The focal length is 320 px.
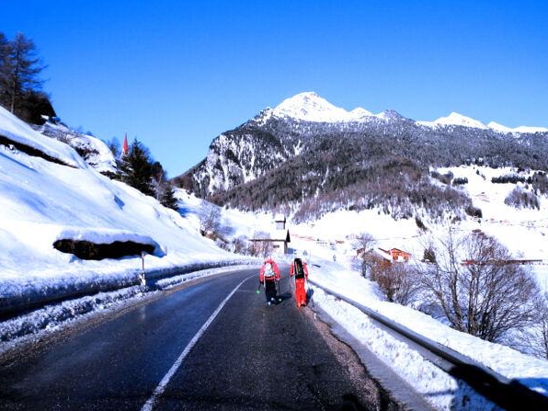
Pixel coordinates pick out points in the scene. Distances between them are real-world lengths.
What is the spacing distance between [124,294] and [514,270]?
30372mm

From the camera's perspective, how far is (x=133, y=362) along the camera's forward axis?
4.95 meters

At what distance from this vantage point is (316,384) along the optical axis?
430 centimetres

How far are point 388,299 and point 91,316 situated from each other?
36.9 metres

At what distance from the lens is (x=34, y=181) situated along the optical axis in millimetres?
20031

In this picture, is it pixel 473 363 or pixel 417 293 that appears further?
pixel 417 293

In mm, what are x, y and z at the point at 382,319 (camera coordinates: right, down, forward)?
(2104, 2224, 6192)

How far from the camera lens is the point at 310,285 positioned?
49.3ft

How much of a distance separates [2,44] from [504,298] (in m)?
71.2

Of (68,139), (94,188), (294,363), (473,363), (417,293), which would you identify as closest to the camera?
(473,363)

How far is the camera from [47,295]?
830 cm

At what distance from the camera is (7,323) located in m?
6.45

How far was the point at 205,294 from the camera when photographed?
13312 millimetres

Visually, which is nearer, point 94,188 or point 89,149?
point 94,188

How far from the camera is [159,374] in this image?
4.43 m

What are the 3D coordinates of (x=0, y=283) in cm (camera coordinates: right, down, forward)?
(-637, 182, 741)

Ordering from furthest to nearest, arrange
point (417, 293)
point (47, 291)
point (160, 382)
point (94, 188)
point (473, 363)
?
1. point (417, 293)
2. point (94, 188)
3. point (47, 291)
4. point (160, 382)
5. point (473, 363)

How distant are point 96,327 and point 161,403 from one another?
4528 mm

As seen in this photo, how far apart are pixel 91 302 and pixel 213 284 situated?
8.65 m

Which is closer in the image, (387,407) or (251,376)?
(387,407)

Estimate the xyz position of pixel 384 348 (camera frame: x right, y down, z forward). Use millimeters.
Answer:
(1923, 2493, 5513)

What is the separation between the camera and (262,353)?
5679 mm

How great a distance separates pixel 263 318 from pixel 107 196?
2518 centimetres
